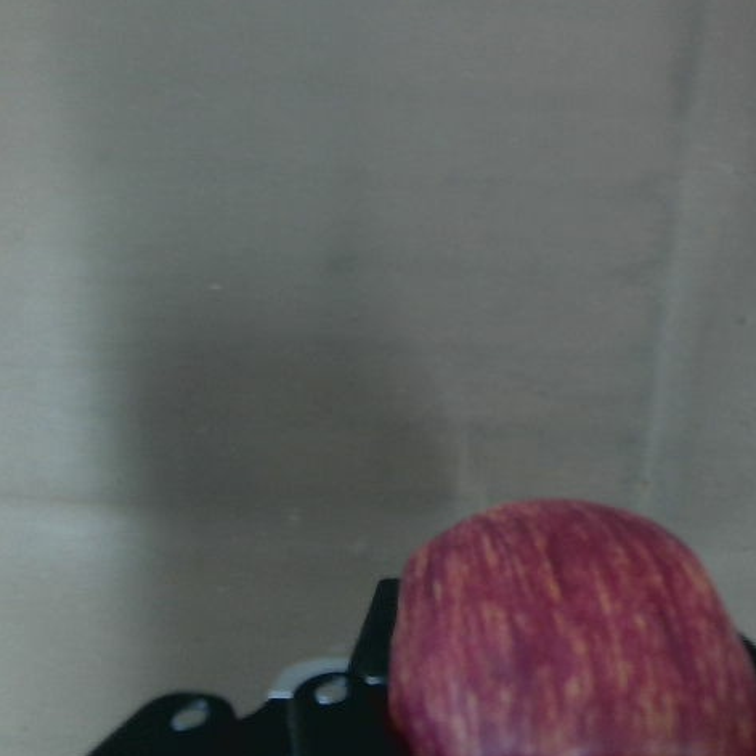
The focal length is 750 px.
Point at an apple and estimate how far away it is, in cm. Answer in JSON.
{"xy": [565, 634], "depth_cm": 10.8}
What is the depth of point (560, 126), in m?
0.168
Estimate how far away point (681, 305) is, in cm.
17.9
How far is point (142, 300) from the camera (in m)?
0.177
